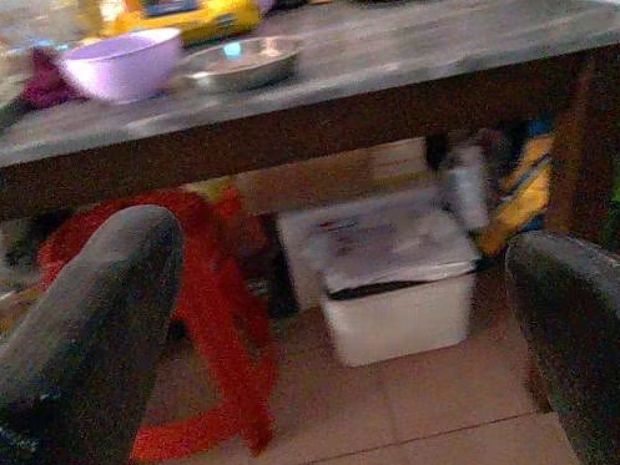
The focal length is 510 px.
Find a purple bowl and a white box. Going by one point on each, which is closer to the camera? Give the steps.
Purple bowl: pixel (124, 69), depth ≈ 54.5 cm
White box: pixel (362, 324), depth ≈ 103.4 cm
Depths: 54.5 < 103.4
Answer: purple bowl
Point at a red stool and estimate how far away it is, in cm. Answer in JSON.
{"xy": [223, 316], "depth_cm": 84.0}
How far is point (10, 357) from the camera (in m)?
0.06
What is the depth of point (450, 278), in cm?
97.9
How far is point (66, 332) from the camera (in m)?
0.06
